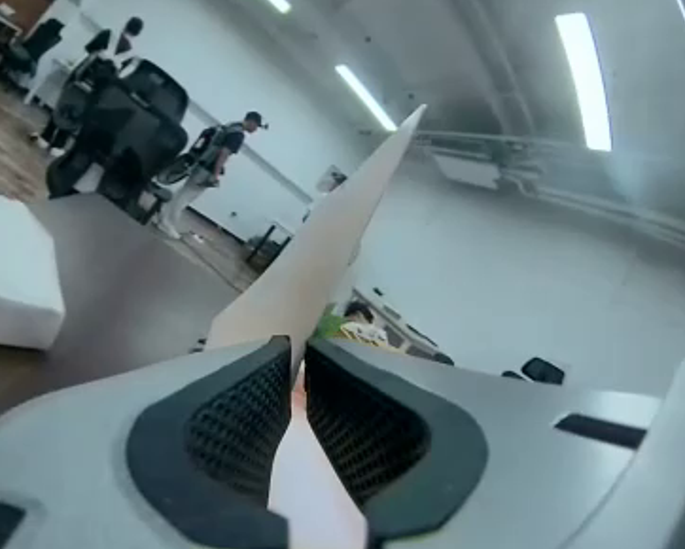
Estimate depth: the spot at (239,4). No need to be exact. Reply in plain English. The spot at (239,4) sits 2.8m from the camera.
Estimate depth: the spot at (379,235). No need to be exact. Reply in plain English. The spot at (379,235) sits 4.7m from the camera.
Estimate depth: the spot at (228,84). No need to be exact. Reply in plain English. The spot at (228,84) sits 3.3m from the camera.
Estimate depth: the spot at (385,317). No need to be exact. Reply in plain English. The spot at (385,317) sits 2.9m from the camera.
